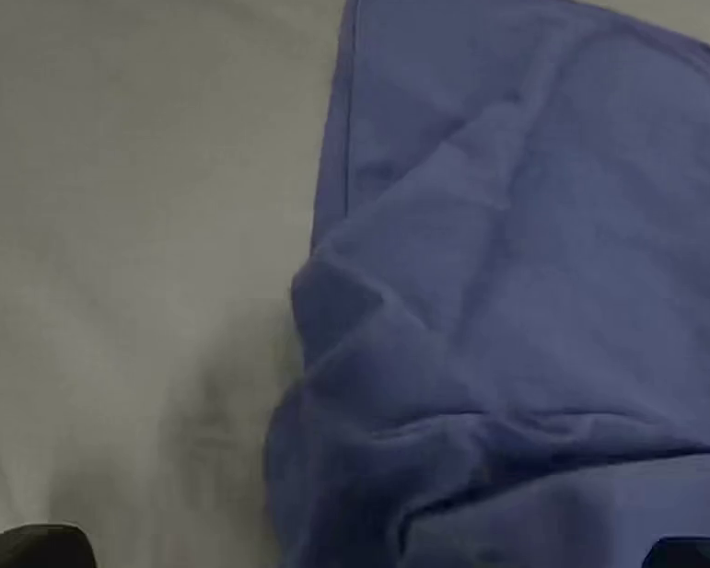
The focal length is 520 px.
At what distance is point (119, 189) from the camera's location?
0.217 meters

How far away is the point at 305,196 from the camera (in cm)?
22.4

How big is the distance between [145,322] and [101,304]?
0.067ft

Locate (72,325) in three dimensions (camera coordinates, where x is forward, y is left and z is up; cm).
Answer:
(17.4, 10.4, -1.5)

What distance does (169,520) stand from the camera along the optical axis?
0.141 m

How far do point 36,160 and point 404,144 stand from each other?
18.4 centimetres

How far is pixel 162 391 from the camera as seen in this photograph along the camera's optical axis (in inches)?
6.48

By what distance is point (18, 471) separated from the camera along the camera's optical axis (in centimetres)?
14.1

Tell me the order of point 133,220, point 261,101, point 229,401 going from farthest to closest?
1. point 261,101
2. point 133,220
3. point 229,401

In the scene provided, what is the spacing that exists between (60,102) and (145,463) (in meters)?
0.213

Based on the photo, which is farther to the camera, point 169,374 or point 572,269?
point 572,269

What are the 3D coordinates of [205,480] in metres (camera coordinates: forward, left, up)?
(0.150, 0.046, -0.060)

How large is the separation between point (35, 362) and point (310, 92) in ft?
0.637

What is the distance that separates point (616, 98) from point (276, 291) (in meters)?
0.279

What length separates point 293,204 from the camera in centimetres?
22.0

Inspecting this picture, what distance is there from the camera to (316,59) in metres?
0.295

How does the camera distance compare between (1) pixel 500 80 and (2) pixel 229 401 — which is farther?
(1) pixel 500 80

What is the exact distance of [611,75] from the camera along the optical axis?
0.342 m

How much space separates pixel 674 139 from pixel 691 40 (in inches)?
9.80

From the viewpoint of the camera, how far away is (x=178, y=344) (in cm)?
17.6

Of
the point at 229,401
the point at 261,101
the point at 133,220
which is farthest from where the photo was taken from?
the point at 261,101

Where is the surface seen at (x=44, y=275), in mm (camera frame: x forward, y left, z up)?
(186, 124, 4)

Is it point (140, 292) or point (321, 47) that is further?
point (321, 47)
